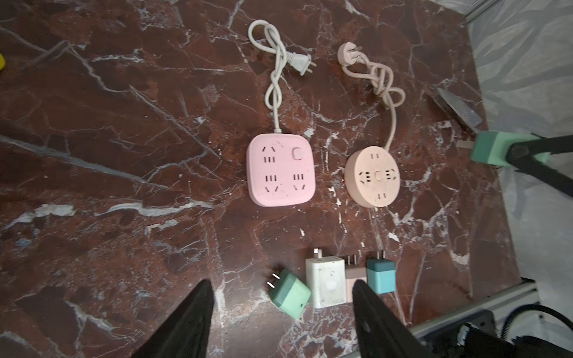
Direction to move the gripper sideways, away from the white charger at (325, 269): left.
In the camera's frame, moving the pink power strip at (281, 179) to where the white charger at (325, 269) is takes 63 mm to the right, 120 mm down and 2 mm forward.
